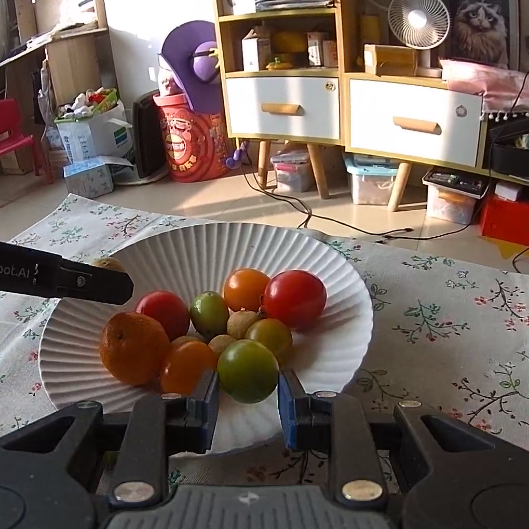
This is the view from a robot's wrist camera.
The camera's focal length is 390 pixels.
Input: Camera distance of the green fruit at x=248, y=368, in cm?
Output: The depth is 13.4 cm.
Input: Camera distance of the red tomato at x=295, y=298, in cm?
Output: The depth is 21.7 cm.
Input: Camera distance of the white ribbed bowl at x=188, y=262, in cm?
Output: The depth is 29.7 cm.
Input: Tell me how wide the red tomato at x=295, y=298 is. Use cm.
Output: About 3.5 cm across.
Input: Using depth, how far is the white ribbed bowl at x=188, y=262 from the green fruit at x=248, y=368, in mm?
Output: ~175 mm
